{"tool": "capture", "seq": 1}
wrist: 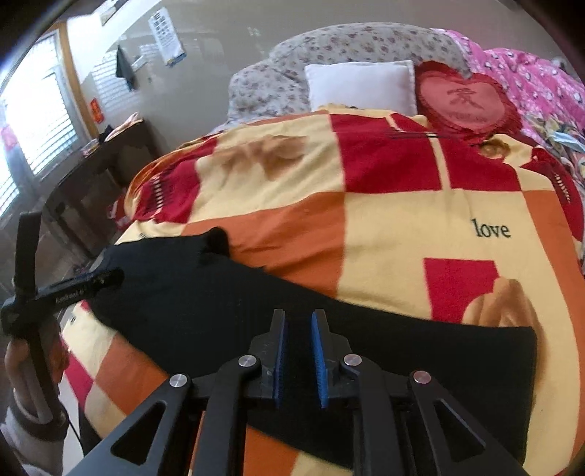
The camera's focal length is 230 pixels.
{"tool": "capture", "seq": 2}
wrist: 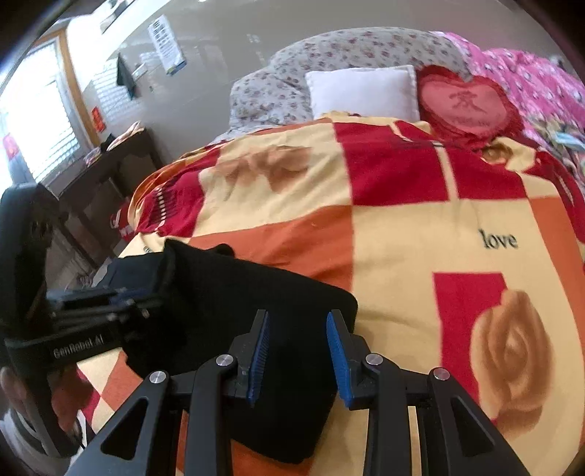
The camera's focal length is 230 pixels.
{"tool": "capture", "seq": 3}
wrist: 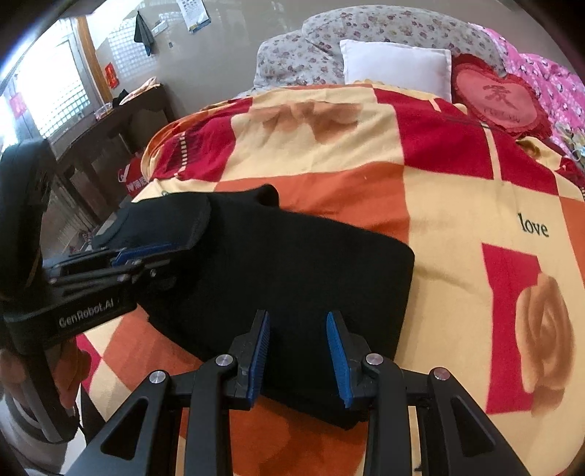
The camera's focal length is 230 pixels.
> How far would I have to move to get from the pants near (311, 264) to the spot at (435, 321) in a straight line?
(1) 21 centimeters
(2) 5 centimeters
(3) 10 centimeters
3
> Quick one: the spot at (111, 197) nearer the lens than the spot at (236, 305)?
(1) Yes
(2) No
2
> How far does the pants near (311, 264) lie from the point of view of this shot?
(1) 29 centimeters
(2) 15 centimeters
2
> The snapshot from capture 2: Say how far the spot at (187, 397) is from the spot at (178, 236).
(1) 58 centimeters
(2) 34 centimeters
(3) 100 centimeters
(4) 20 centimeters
2
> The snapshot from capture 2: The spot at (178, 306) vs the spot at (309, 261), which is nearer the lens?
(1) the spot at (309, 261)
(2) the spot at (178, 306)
2
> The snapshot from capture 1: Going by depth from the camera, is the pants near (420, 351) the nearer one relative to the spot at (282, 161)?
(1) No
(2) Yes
2
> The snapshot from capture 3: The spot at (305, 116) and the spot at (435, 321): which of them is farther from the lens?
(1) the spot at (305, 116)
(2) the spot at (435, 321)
1
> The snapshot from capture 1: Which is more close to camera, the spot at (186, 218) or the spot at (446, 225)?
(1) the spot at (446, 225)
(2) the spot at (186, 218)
1
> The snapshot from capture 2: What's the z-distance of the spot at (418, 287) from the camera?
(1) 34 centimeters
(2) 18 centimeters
2
